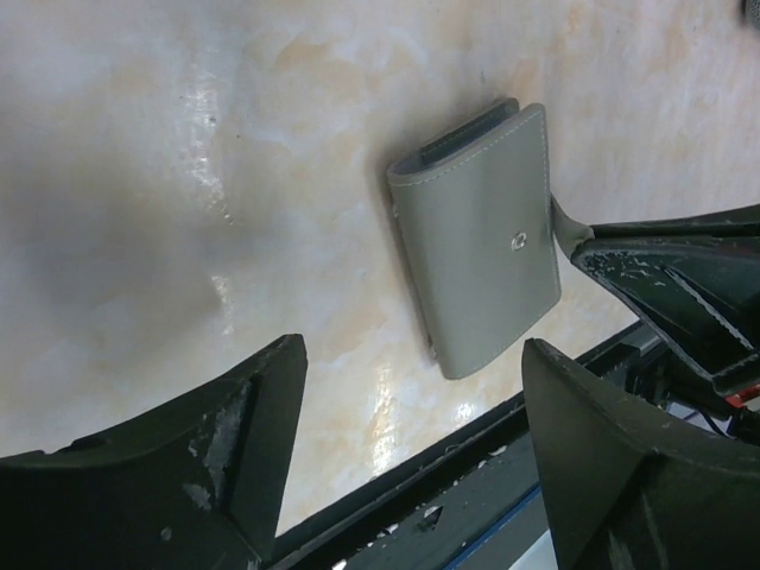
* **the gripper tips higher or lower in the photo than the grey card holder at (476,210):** lower
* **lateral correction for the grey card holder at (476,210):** right
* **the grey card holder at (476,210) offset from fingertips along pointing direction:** 3 inches
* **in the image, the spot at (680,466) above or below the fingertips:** below
